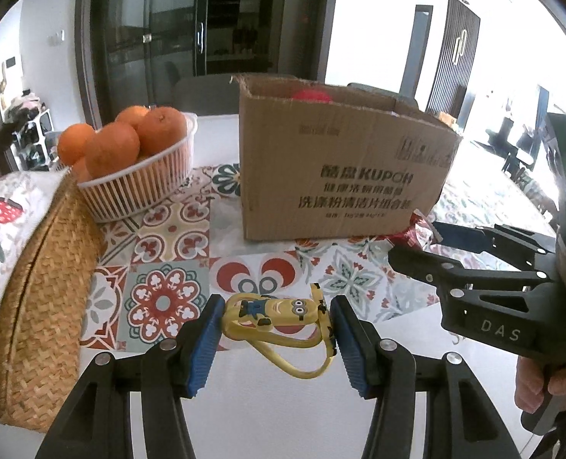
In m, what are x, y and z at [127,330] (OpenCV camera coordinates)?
(-0.142, 0.090, 0.165)

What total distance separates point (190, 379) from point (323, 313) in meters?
0.062

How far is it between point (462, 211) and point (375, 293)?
30.8 centimetres

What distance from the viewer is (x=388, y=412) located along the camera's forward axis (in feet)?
0.137

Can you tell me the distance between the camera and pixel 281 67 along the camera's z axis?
1349 mm

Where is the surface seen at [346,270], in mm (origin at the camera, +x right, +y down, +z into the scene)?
(67, 43, 240)

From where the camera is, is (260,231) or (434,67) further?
(434,67)

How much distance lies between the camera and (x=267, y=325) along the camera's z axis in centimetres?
9.0

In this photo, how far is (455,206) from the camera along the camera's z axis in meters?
0.369

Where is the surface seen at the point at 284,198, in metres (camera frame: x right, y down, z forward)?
(0.001, -0.028, 0.214)

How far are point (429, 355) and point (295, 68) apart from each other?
1.722m

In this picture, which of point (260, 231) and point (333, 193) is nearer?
point (333, 193)

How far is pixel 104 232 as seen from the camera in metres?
0.244

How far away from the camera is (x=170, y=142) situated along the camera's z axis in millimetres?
256

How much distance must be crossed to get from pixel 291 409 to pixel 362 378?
11.8cm

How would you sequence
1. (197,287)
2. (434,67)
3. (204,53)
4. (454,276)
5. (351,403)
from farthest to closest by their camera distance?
(434,67) > (204,53) > (197,287) > (351,403) > (454,276)

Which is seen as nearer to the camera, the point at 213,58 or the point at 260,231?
the point at 260,231

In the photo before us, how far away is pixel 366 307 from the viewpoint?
210mm

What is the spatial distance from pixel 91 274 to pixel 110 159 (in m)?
0.128

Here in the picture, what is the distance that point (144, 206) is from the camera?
0.270 metres

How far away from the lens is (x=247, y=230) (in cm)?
23.5

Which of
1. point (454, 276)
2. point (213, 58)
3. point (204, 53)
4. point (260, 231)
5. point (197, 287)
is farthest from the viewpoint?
point (213, 58)

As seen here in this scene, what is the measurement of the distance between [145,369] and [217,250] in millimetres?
193
